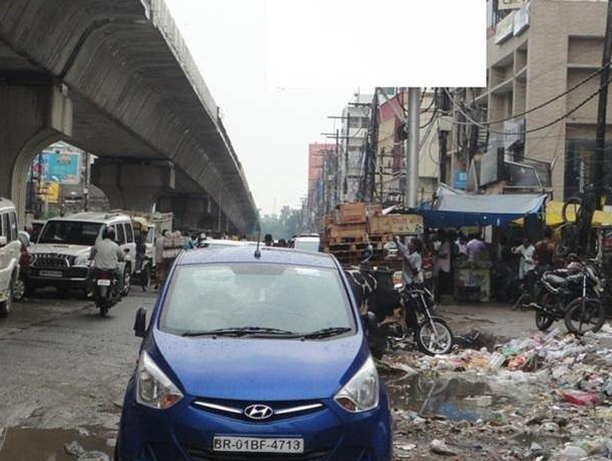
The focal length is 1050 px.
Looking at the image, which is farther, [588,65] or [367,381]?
[588,65]

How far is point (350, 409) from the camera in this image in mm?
6025

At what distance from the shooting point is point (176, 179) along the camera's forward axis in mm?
59346

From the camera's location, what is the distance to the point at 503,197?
89.6 feet

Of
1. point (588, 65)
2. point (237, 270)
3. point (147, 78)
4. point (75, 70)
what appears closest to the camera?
point (237, 270)

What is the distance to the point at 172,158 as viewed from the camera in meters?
46.5

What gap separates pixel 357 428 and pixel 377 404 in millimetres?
253

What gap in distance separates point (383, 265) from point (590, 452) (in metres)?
11.3

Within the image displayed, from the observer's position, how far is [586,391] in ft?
37.9

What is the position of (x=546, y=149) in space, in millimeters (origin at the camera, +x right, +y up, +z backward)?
(10048, 3362, -43500)

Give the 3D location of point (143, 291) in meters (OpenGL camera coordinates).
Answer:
(-4.73, -1.76, -30.82)

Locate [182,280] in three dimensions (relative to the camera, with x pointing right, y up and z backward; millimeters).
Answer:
(-866, -353, -7433)

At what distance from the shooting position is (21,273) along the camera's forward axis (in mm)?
23643

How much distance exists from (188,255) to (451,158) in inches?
2288

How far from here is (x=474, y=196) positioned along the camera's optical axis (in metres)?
27.7

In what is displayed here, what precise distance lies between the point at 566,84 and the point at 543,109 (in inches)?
52.5

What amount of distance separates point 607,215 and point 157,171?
80.3 ft

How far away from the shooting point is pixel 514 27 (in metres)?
45.7

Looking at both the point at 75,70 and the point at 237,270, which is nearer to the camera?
the point at 237,270

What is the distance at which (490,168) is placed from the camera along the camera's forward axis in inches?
1744

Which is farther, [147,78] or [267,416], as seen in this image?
[147,78]

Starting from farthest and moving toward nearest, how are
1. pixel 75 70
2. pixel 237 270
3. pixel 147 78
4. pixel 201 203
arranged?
pixel 201 203, pixel 147 78, pixel 75 70, pixel 237 270

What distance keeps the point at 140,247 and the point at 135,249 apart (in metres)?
2.71
